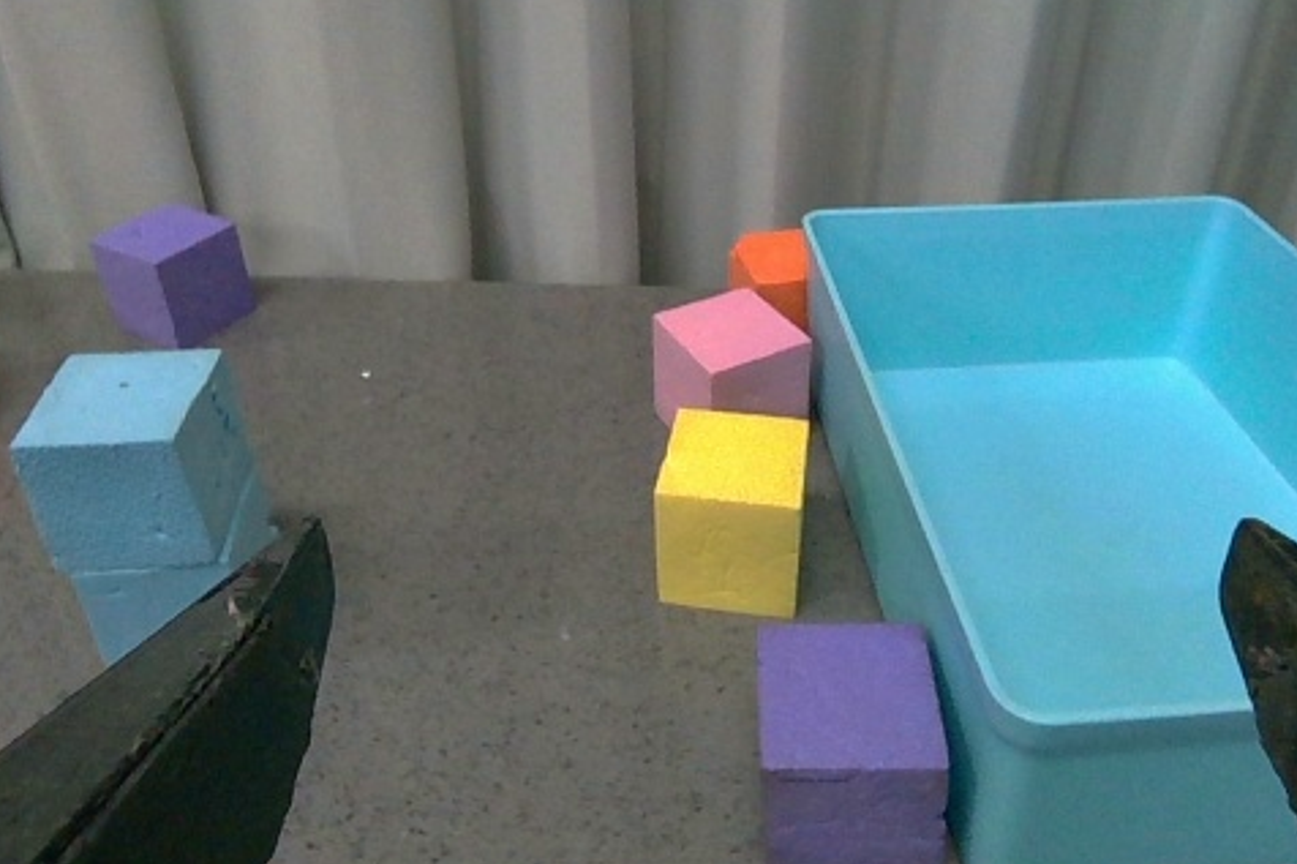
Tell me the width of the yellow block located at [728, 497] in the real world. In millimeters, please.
59 mm.
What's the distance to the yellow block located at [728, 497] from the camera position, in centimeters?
42.9 cm.
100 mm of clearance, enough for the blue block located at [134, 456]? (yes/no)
Yes.
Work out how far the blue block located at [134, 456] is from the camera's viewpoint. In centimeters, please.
37.0 cm.
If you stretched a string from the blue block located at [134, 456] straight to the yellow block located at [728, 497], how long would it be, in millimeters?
216 mm.
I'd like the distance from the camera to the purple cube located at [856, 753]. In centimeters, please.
33.2 cm.
